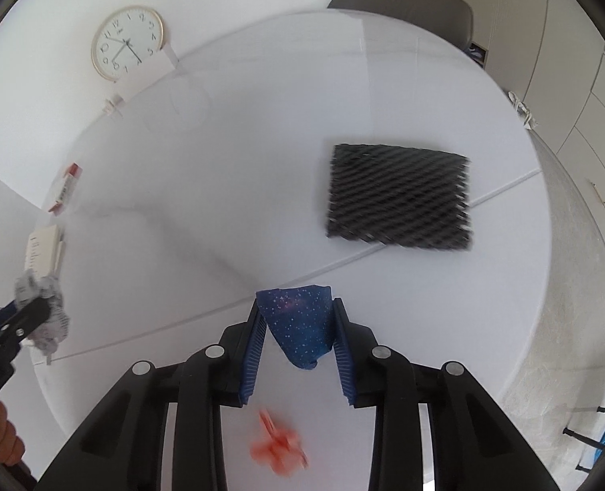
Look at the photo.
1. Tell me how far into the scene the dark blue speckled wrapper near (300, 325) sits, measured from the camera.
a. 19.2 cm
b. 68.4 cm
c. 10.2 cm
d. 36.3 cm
c. 10.2 cm
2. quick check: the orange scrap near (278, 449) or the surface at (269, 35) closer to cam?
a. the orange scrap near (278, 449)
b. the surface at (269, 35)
a. the orange scrap near (278, 449)
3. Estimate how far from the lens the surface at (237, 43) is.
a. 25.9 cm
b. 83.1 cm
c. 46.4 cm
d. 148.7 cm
c. 46.4 cm
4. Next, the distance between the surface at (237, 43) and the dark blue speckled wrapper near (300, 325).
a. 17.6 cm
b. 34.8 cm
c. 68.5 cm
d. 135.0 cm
c. 68.5 cm
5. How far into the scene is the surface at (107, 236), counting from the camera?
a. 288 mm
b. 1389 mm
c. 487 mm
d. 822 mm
a. 288 mm
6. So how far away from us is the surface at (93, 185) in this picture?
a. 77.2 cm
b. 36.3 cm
b. 36.3 cm
